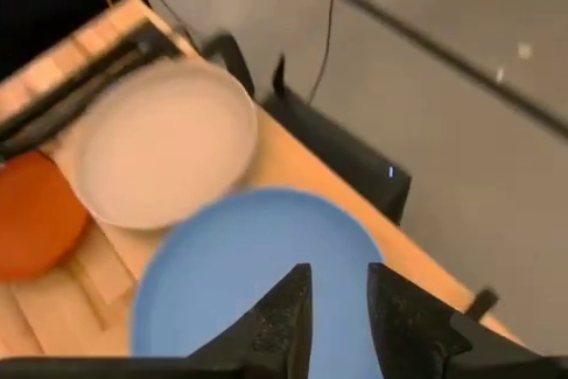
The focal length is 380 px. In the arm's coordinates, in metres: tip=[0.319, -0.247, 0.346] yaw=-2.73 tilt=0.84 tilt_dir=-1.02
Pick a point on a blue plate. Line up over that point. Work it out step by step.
Blue plate: pixel (253, 280)
Spot straight below the gripper: (360, 353)
Error right in the image ≈ -0.088 m
Error up in the image ≈ 0.061 m
Image right, in the arm's axes = (cos(yaw), sin(yaw)) = (cos(-2.73), sin(-2.73)) = (-0.916, -0.400)
Image up, in the arm's axes = (-sin(yaw), cos(yaw)) = (0.400, -0.916)
Move = error right × image right + error up × image up = -0.088 × (-0.916, -0.400) + 0.061 × (0.400, -0.916) = (0.105, -0.021) m
Goal = tip + move = (0.319, -0.247) + (0.105, -0.021) = (0.424, -0.268) m
Distance to move = √(0.105² + (-0.021)²) = 0.107 m
Already lined up (within 0.02 m)? 0.107 ≥ 0.02, so no
